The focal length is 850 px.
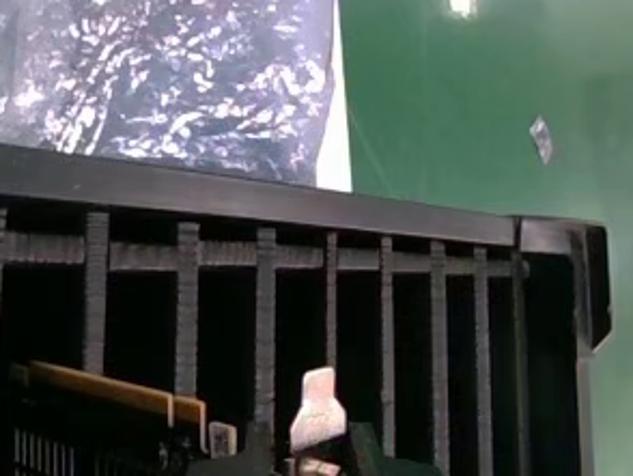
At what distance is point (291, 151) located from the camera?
0.480 m

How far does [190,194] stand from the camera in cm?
30.5

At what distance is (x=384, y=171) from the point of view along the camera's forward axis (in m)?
1.748

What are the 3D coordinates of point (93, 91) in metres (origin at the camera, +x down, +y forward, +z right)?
(-0.071, 0.398, -0.108)

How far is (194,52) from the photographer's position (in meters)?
0.434

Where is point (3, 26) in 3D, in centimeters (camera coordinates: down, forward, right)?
(-9.9, 38.2, -14.8)

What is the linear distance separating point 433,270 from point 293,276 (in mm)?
83

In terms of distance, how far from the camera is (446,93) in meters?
1.925

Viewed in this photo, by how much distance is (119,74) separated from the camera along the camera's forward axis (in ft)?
1.330

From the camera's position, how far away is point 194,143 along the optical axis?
0.435m

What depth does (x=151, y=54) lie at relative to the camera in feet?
1.368
